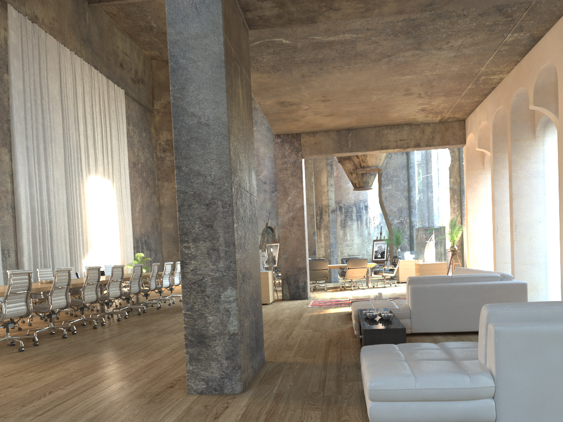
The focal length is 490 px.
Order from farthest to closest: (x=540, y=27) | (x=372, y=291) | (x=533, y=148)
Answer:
(x=372, y=291)
(x=533, y=148)
(x=540, y=27)

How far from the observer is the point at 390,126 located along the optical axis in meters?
11.4

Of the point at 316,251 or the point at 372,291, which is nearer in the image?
the point at 372,291

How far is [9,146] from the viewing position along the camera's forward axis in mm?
14600

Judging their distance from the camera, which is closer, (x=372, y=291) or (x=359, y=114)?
(x=359, y=114)

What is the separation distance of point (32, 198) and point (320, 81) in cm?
1077

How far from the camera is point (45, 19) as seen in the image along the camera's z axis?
679 inches

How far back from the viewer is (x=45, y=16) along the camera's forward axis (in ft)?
56.7

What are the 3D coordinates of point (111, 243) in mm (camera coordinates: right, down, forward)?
(-6899, 1319, 19873)

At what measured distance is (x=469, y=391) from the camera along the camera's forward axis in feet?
8.36

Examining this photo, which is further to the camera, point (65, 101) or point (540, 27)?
point (65, 101)

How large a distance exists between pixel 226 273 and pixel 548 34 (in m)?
5.75

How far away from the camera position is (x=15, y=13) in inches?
605

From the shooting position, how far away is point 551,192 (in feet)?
93.3

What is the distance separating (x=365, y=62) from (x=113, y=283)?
5.72 m

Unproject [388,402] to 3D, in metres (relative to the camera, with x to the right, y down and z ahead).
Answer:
(0.60, 1.06, 2.61)

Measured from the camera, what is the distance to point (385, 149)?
11344 mm

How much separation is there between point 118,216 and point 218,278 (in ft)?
59.7

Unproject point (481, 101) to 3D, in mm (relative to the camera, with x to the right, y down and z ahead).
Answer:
(3861, -2094, 9821)

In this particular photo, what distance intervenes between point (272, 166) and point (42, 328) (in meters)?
19.9

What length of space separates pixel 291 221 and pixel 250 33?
5589 millimetres

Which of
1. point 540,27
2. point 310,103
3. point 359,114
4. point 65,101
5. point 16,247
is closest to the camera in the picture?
point 540,27

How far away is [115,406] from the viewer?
347 cm
